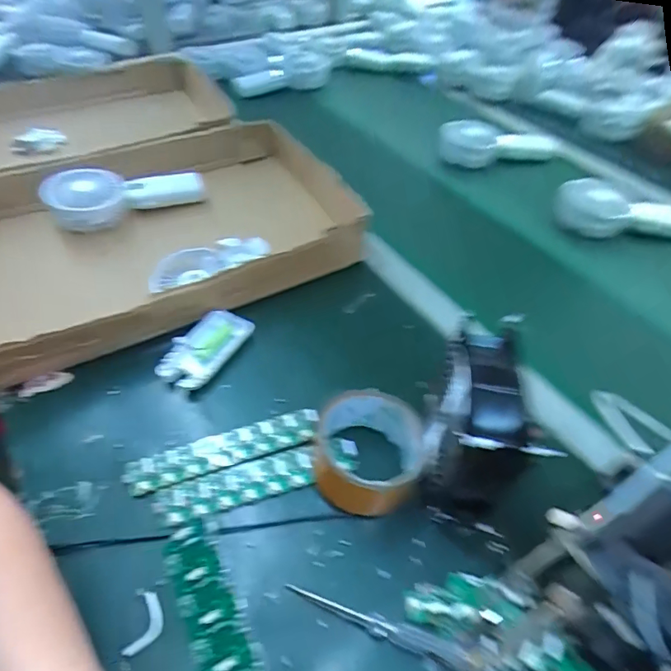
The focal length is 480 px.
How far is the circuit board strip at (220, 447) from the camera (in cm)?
40.8
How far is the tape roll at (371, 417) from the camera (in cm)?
39.6
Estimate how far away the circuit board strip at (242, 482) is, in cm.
39.2
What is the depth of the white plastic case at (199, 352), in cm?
47.5
